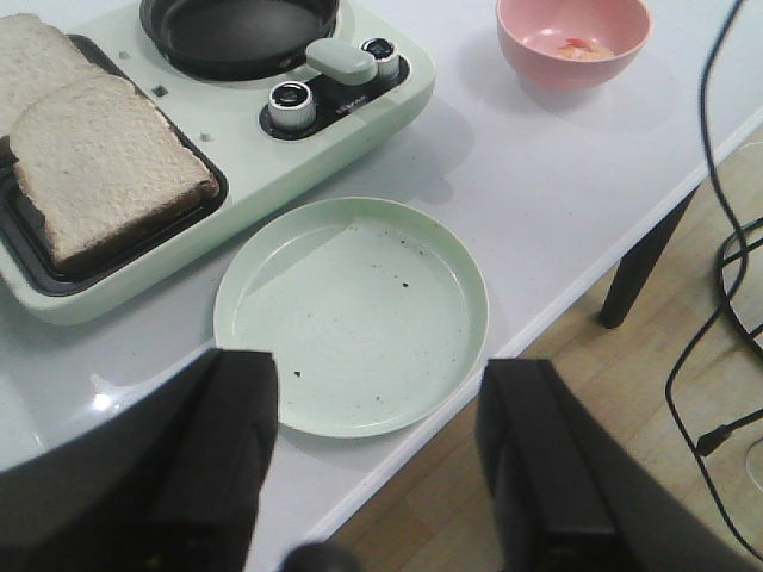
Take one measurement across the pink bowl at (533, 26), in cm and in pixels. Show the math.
Actual size ~ 12.1 cm
Opposite edges: (501, 45), (641, 45)
Apparent size = 641 - 501 = 140 px
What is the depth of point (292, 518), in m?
0.342
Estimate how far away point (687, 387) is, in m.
1.225
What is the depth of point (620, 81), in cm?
55.8
